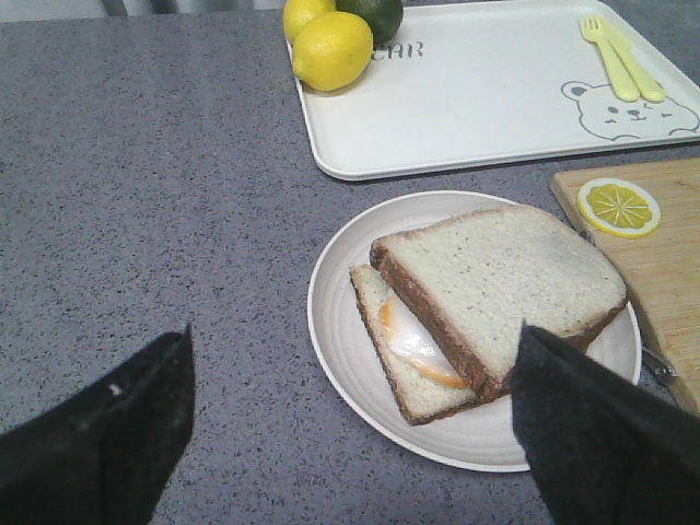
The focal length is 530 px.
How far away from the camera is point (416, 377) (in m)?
0.304

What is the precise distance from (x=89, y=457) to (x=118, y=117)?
47.2 centimetres

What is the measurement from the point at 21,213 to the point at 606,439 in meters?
0.436

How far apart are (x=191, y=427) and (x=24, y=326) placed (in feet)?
0.981

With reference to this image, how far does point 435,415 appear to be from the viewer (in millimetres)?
293

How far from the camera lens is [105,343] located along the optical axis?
1.097 ft

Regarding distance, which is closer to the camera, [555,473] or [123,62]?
[555,473]

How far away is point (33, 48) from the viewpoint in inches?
22.03

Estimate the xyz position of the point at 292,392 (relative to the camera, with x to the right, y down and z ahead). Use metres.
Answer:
(-0.034, 0.091, 0.317)

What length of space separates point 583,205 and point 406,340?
184 millimetres

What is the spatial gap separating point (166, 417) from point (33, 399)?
0.899ft

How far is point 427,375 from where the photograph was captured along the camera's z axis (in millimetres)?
303

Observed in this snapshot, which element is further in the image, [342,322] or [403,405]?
[342,322]

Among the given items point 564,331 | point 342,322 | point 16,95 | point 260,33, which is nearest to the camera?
point 564,331

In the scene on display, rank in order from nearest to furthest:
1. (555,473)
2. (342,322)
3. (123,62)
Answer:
(555,473)
(342,322)
(123,62)

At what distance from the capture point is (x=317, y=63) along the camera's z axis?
47.9cm

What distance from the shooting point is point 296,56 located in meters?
0.490

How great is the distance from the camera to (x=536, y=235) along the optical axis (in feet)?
1.140

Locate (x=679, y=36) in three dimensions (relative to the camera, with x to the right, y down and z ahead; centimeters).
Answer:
(36.9, -22.6, 60.7)

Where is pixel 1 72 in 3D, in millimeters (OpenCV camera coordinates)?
(-343, -162, 530)

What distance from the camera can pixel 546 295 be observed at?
0.310 m

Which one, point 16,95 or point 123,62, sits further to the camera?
point 123,62

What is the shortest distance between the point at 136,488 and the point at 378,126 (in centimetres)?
42.9
